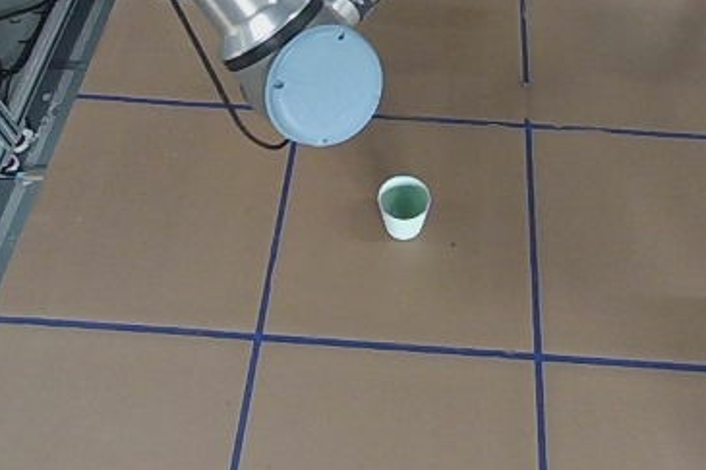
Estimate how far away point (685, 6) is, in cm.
140.2
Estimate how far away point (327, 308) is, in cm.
104.6
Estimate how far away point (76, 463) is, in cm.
92.8
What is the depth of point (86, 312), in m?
1.04
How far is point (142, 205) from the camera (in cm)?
114.8
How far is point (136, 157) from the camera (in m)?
1.20
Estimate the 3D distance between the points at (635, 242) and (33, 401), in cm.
89.9
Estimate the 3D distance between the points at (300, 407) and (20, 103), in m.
1.62
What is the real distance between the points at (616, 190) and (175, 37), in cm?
84.6
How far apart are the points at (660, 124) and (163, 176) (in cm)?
85.0
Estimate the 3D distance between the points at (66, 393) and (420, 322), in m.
0.50
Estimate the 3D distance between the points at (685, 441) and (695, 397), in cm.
6.3
